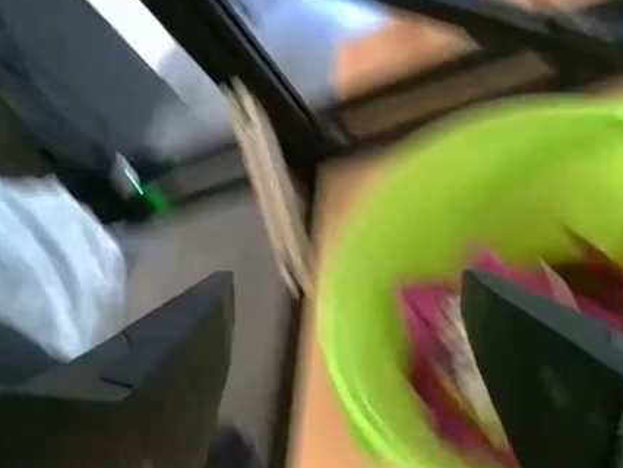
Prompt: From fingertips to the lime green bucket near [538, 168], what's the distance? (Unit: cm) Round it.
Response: 13 cm

